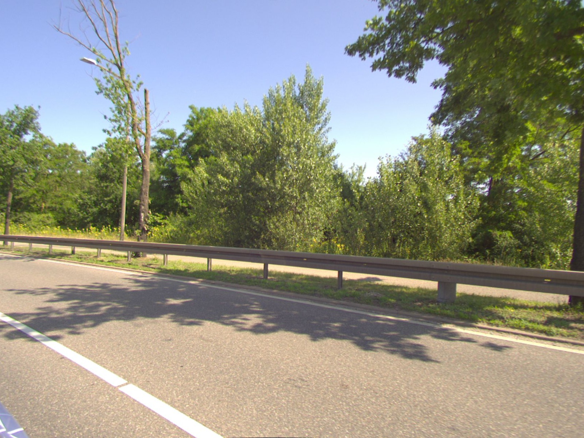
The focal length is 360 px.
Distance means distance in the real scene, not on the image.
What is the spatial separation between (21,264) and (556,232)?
57.7 ft

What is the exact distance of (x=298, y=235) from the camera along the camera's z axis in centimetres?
1445

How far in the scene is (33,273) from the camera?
10077 mm

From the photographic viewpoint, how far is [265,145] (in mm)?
16752

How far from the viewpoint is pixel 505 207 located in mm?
16792

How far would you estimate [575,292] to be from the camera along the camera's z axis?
4.85 metres

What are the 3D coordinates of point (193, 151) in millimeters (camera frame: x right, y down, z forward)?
(-7602, -5060, 27708)

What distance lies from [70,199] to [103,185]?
10.4 meters

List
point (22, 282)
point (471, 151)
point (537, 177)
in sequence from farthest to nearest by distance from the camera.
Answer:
point (471, 151)
point (537, 177)
point (22, 282)

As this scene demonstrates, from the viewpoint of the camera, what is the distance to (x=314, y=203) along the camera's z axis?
49.7ft

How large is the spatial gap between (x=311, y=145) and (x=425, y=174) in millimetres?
5667

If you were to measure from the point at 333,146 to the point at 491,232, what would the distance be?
7050 mm

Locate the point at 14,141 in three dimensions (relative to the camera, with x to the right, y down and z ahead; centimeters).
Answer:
(-1500, -407, 1897)

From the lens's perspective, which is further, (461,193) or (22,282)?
(461,193)

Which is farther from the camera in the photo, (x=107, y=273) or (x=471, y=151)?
(x=471, y=151)

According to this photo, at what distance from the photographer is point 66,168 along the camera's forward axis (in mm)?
41089

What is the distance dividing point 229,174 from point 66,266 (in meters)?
7.30

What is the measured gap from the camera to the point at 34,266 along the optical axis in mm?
11836

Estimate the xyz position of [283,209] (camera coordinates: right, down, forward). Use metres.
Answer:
(-0.38, -0.40, 15.74)

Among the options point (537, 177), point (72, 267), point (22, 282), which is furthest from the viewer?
point (537, 177)

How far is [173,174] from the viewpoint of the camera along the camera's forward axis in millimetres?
28776

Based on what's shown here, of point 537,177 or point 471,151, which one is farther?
point 471,151

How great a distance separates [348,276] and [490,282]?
15.3 ft
